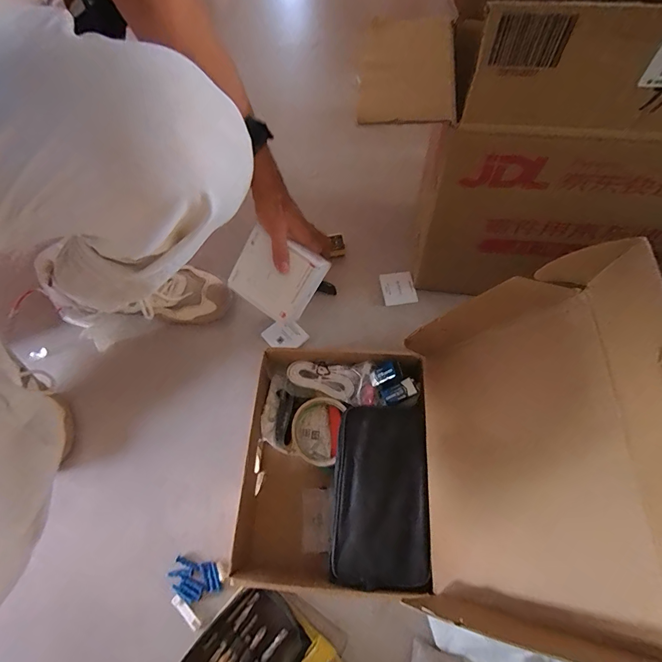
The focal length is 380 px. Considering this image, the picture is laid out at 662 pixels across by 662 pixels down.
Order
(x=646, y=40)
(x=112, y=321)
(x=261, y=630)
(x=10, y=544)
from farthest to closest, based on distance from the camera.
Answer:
(x=112, y=321) → (x=261, y=630) → (x=646, y=40) → (x=10, y=544)

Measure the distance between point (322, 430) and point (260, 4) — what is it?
4.343 feet

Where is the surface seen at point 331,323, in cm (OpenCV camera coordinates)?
(0.1, -1.3, 69.3)

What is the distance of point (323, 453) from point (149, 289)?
0.998 feet

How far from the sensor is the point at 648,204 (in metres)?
0.426

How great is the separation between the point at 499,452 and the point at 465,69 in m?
0.482

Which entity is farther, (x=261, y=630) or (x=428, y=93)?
(x=261, y=630)

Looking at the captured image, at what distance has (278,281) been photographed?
0.544m

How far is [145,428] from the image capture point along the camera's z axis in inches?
23.26

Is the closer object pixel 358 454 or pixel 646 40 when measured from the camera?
pixel 646 40

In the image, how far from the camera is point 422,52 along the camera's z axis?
0.407 metres

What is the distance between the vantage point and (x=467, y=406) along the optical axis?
1.423ft

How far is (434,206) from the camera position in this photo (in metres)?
0.515

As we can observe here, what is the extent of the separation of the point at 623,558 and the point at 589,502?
1.59 inches

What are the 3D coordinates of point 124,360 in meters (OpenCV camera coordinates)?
(-0.357, 0.051, 0.650)

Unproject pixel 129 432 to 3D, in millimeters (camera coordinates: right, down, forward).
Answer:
(-314, 159, 588)

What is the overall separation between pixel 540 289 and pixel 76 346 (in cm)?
69.8

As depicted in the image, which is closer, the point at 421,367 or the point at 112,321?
the point at 421,367

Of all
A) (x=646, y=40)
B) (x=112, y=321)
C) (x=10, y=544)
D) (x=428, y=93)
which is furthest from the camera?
(x=112, y=321)

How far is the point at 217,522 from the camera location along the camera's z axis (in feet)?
1.645

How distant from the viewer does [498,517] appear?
14.42 inches

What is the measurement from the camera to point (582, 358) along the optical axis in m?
0.333

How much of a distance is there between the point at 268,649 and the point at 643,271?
0.538 m
